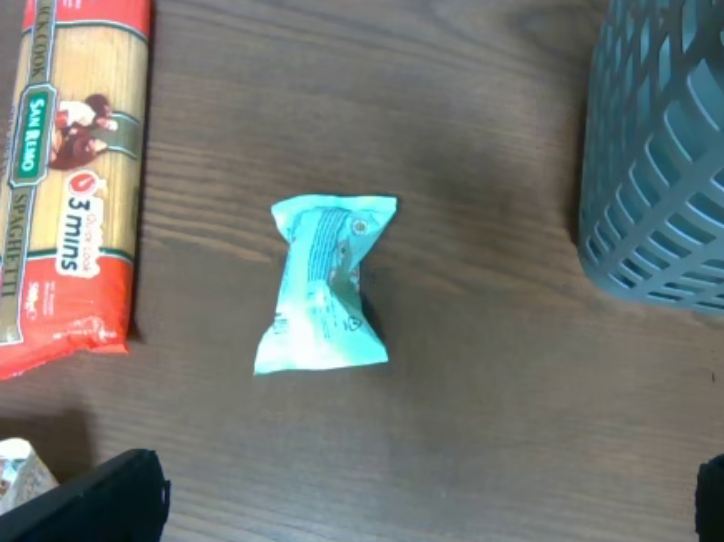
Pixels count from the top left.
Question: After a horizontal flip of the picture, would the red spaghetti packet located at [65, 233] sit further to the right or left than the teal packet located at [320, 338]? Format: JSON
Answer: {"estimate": "right"}

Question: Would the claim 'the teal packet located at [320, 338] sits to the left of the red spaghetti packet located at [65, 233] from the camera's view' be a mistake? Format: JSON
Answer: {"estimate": "yes"}

